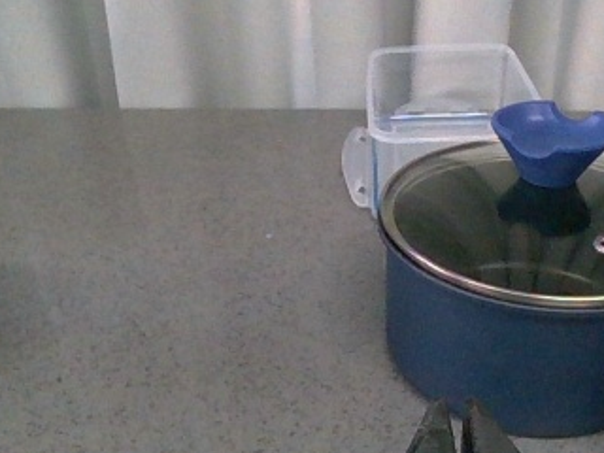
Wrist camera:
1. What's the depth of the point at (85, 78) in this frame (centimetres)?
about 80.1 centimetres
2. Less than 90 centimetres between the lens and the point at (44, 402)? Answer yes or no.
yes
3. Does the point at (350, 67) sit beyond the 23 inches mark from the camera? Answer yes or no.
yes
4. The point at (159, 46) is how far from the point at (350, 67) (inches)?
about 7.4 inches
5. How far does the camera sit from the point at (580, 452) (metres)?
about 0.345 metres
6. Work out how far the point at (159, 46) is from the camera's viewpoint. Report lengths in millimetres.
about 753 millimetres
